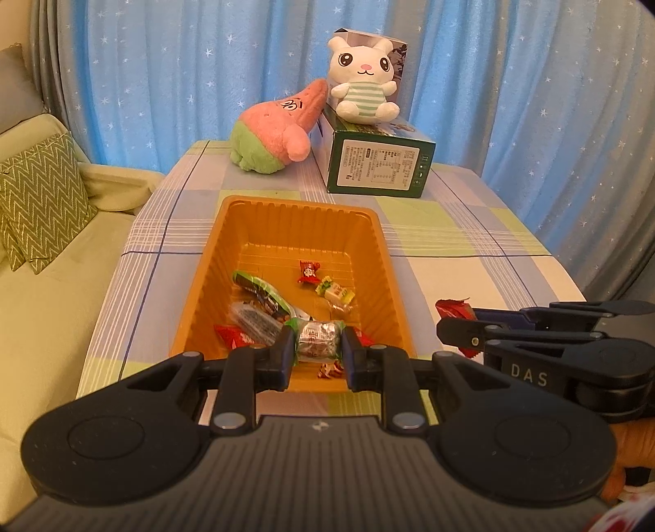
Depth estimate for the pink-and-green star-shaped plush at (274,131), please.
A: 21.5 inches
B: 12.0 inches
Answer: A
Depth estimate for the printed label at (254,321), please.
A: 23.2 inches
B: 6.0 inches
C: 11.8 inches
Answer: C
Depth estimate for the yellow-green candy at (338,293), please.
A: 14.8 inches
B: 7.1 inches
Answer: A
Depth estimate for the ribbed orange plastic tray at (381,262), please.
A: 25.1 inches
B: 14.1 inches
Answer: B
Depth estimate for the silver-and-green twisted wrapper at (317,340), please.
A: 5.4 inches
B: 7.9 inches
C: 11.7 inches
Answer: A
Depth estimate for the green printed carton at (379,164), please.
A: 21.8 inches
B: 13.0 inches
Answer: A
